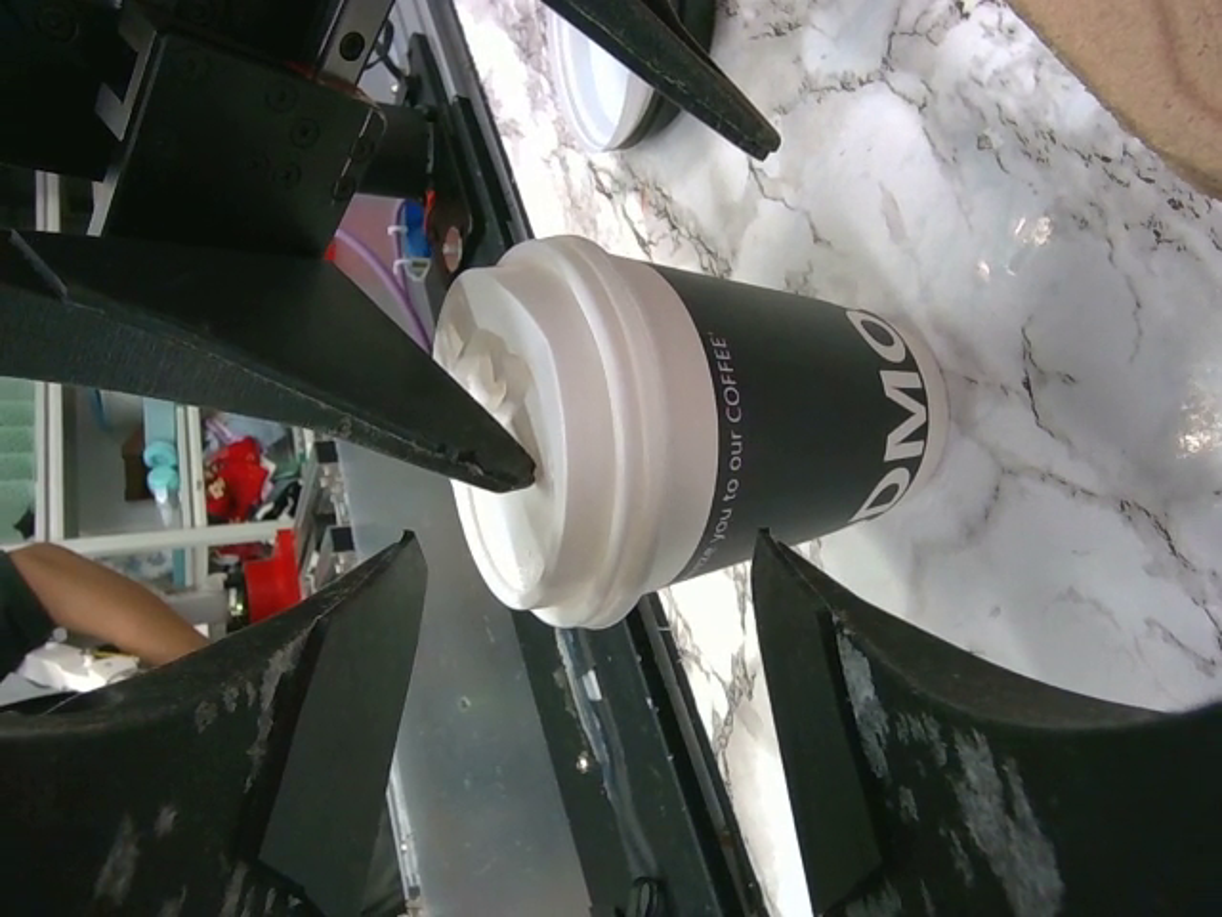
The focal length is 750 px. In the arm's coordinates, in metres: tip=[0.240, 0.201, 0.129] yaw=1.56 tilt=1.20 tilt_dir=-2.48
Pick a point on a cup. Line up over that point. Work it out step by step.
Cup: at (694, 411)
Going straight down, the gripper lands at: (600, 559)
Error right in the picture ≈ 0.011 m
Error up in the picture ≈ 0.030 m
Picture right, in the arm's axes = (cos(yaw), sin(yaw)) = (cos(1.56), sin(1.56)) = (0.011, 1.000)
Picture up, in the arm's axes = (-sin(yaw), cos(yaw)) = (-1.000, 0.011)
Move = error right · picture right + error up · picture up = 0.011 · (0.011, 1.000) + 0.030 · (-1.000, 0.011) = (-0.030, 0.011) m
New position = tip + move = (0.240, 0.201) + (-0.030, 0.011) = (0.210, 0.212) m
Length of the move = √((-0.030)² + 0.011²) = 0.032 m
Lined up before moving (within 0.02 m)? 0.032 ≥ 0.02, so no
